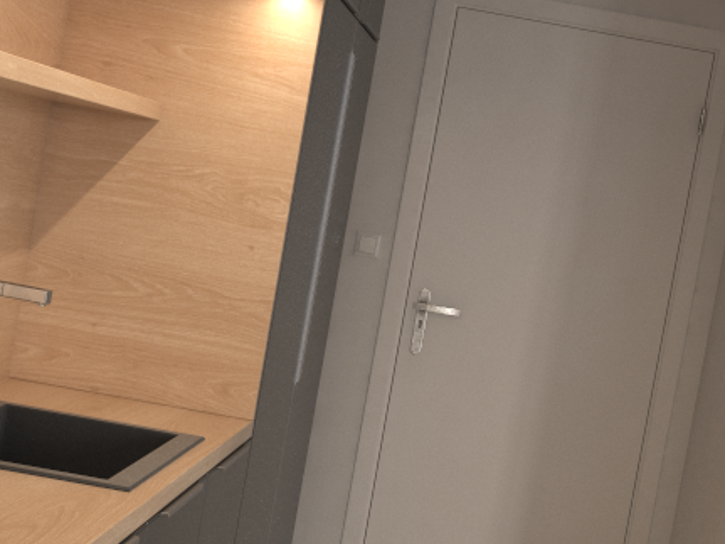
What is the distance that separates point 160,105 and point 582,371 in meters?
1.79

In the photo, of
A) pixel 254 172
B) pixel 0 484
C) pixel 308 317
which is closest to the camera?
pixel 0 484

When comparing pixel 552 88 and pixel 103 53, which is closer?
pixel 103 53

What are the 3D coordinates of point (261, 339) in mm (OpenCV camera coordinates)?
(-237, 161, 3593)

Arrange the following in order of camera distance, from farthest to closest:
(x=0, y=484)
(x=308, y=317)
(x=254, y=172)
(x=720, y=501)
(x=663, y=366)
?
(x=663, y=366), (x=308, y=317), (x=720, y=501), (x=254, y=172), (x=0, y=484)

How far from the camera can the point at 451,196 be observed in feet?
15.6

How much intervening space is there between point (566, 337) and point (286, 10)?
5.44ft

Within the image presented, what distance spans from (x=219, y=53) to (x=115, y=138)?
32 cm

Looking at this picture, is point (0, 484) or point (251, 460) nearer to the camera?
point (0, 484)

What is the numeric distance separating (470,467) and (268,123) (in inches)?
65.2

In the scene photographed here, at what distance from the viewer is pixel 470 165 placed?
475 cm

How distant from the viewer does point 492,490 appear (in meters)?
4.78

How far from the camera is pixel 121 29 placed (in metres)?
3.60

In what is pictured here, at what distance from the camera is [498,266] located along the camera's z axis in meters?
4.75

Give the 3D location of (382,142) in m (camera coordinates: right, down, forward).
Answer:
(0.07, -0.41, 4.77)

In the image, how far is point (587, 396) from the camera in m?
4.73

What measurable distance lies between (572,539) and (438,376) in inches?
26.9

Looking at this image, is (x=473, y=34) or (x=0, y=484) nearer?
(x=0, y=484)

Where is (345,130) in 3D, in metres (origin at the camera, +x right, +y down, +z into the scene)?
(-0.05, -0.41, 4.34)

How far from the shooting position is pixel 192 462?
9.81ft

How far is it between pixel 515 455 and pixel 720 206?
1.03 metres

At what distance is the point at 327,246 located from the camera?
439 cm

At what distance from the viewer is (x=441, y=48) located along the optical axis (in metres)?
4.74
